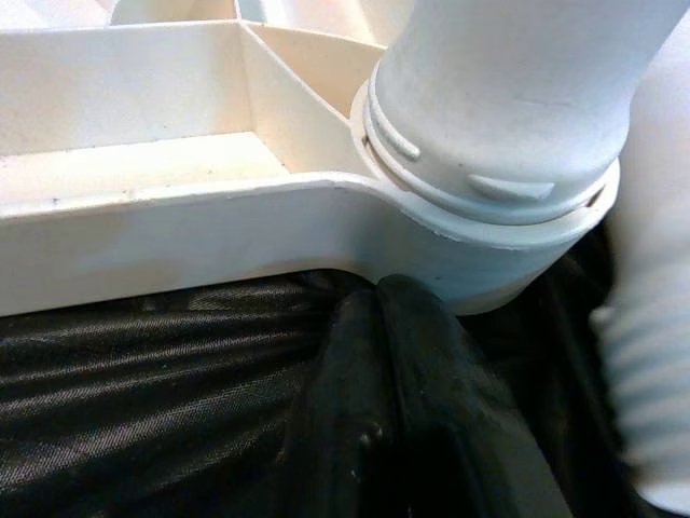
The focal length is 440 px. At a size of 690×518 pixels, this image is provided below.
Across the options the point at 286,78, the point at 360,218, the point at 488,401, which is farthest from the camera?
the point at 286,78

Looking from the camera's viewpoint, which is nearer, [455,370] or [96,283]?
[455,370]

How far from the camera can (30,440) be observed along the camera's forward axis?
3.08 inches

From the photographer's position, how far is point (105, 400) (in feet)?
0.272

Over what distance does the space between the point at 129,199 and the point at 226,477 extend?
0.051 meters

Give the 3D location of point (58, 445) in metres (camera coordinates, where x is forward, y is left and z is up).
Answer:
(0.079, 0.052, -0.034)

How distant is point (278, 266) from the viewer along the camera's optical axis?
0.314 ft

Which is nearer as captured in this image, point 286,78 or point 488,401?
point 488,401

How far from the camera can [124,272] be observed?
8.6 centimetres

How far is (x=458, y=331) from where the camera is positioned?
0.067m

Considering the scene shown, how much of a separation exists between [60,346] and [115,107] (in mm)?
85

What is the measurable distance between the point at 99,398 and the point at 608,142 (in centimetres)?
10.0

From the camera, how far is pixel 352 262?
0.097 metres

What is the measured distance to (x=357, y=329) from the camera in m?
0.071

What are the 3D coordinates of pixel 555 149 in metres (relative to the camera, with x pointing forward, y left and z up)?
(0.065, -0.031, 0.016)

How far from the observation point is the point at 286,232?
8.3cm

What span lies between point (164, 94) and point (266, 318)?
91 mm

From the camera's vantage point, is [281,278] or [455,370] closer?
[455,370]

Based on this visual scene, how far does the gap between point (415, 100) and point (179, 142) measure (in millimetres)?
106

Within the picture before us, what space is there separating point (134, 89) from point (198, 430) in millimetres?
108

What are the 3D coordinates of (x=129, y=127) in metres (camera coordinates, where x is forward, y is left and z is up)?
(0.144, 0.072, 0.042)

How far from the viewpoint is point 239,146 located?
15.1 centimetres

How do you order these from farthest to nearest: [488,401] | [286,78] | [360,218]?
[286,78]
[360,218]
[488,401]
